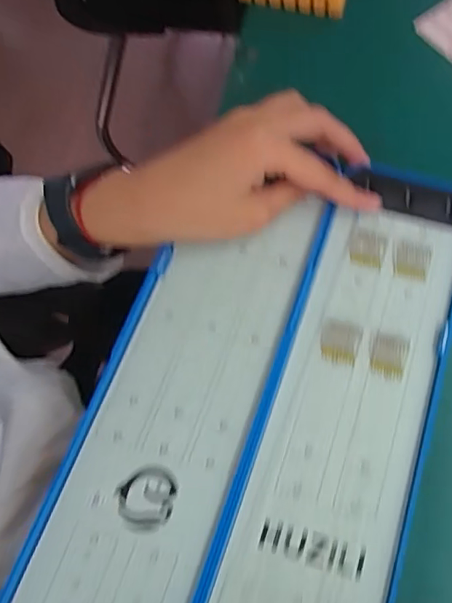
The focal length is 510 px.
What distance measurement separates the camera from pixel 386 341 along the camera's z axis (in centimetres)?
27.8

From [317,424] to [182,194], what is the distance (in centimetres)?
14.6

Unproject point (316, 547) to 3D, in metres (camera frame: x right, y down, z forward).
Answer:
(0.047, 0.123, 0.250)

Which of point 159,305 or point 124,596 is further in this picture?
point 159,305

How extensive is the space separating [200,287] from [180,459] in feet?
0.319

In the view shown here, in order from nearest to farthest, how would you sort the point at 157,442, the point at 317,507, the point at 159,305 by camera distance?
1. the point at 317,507
2. the point at 157,442
3. the point at 159,305

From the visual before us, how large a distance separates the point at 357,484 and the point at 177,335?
0.128m

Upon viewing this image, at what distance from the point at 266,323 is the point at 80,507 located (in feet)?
0.432

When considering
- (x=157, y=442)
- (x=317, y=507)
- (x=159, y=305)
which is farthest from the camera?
(x=159, y=305)

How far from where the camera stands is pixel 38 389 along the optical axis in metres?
0.384

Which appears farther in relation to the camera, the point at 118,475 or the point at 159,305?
the point at 159,305

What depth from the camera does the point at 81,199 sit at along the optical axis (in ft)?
1.045

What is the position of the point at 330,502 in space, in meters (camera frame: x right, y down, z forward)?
(0.055, 0.103, 0.256)

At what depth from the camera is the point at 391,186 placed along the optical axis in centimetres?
31.0

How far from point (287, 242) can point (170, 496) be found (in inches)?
6.10

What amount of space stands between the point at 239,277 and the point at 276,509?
13.1cm

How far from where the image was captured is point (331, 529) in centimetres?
25.1

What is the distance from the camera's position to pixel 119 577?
263 mm

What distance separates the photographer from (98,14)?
946mm

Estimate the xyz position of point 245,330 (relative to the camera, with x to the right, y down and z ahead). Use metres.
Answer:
(0.014, 0.017, 0.297)

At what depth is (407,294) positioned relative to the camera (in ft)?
0.949

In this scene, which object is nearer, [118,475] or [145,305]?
[118,475]

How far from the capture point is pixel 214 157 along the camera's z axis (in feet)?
0.960
